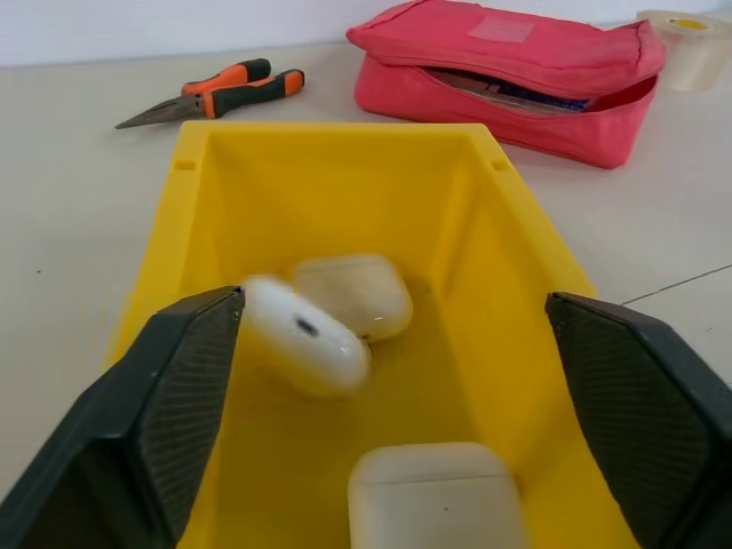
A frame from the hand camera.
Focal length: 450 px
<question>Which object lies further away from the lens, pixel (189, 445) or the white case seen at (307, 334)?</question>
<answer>white case seen at (307, 334)</answer>
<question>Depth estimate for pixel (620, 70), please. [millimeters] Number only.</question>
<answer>312</answer>
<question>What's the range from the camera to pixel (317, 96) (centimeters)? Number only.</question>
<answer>40.7</answer>
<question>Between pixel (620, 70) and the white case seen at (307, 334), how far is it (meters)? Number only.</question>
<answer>0.300</answer>
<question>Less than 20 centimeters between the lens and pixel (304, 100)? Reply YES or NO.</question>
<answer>NO.</answer>
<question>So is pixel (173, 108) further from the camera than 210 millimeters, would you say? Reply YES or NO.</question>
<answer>YES.</answer>
